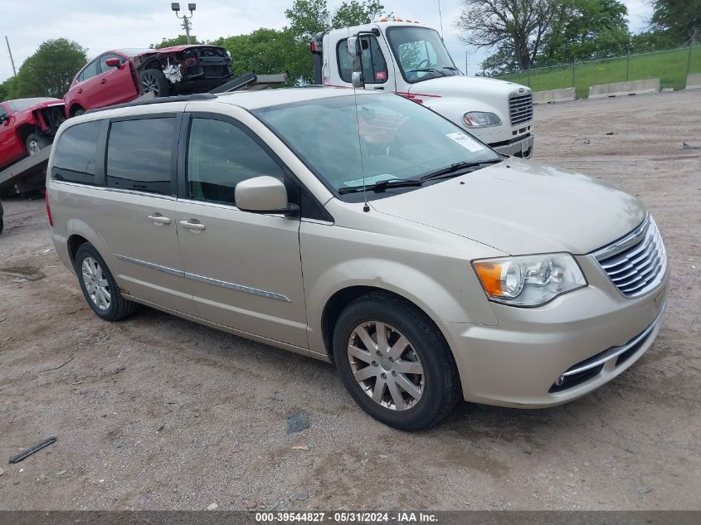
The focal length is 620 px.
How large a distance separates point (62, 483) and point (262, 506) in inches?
46.6

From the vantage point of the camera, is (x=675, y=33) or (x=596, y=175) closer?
(x=596, y=175)

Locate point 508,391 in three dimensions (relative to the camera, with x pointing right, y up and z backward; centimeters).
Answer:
(76, -62, -299)

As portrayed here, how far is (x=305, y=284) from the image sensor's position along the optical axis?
3605mm

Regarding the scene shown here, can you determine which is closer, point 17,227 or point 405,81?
point 405,81

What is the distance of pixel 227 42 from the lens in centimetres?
5825

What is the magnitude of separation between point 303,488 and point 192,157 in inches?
92.6

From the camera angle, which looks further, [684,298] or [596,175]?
[596,175]

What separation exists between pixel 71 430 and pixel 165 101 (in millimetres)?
2405

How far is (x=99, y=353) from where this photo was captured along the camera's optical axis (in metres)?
5.02

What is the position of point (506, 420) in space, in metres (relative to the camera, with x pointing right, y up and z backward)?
(0.86, -0.88, -3.44)

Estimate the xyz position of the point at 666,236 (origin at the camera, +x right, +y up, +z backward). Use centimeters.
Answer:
(312, 25, -612)

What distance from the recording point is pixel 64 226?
5.63 meters

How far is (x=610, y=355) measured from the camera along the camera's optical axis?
3.04 meters

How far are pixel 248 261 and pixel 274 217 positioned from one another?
37 centimetres

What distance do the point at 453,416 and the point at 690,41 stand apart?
44.9m

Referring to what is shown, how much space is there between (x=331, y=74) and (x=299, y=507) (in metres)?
7.86

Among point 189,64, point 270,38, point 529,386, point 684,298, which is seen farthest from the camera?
point 270,38

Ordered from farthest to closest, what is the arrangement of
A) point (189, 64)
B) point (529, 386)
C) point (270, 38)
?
point (270, 38), point (189, 64), point (529, 386)

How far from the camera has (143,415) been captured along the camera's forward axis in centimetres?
395

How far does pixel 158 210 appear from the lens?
14.5 feet

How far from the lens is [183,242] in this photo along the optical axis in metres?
4.28

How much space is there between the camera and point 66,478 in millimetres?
3367
